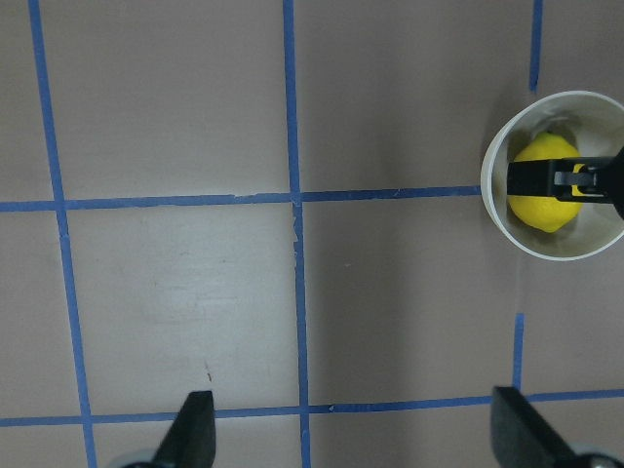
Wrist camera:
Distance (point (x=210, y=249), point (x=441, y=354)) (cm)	28
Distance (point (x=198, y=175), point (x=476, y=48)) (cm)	31
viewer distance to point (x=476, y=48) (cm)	45
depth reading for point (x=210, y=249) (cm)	48
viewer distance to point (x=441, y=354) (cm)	51
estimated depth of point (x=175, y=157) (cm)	46
